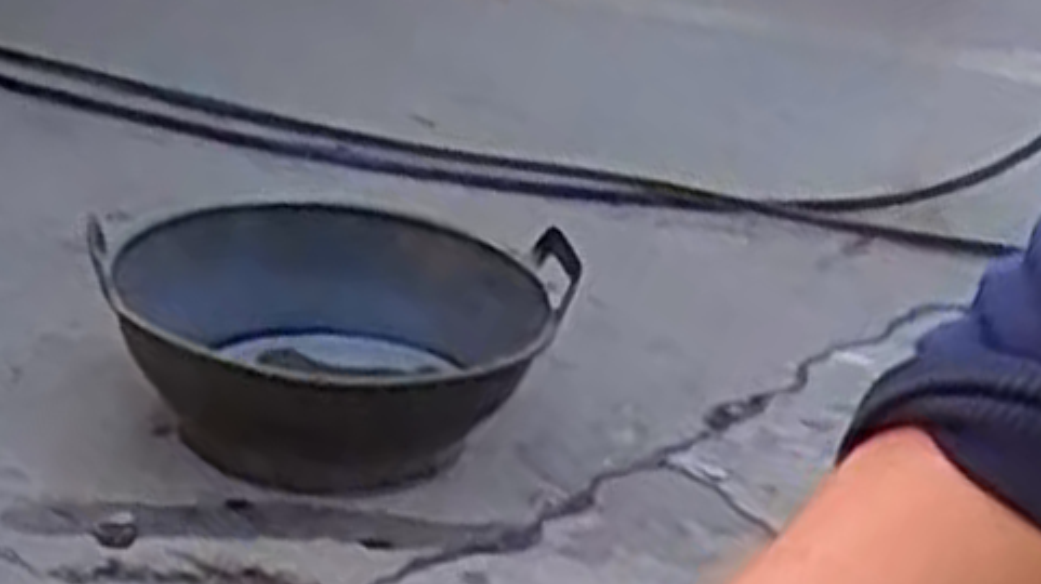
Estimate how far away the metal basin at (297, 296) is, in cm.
154.3
